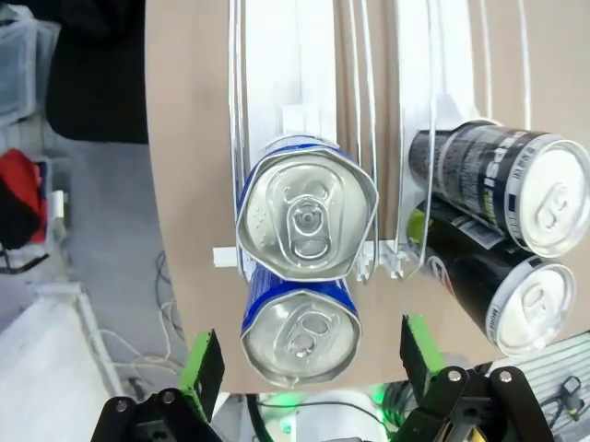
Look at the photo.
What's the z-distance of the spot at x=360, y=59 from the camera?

Around 225 millimeters

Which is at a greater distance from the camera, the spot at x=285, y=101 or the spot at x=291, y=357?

The spot at x=285, y=101

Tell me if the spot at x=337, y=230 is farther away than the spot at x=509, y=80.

No

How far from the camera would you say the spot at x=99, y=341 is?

Around 1337 millimeters

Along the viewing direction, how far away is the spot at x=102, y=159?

Around 1104 millimeters

